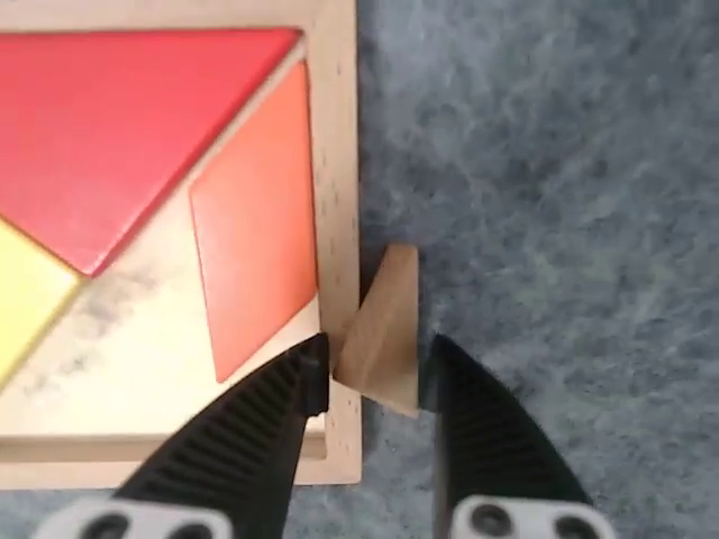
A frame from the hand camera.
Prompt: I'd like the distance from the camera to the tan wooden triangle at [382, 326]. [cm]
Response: ~11.2cm

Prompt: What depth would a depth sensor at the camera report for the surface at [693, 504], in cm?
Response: ~14.6cm

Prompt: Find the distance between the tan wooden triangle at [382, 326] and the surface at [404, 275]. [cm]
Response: ~1.2cm

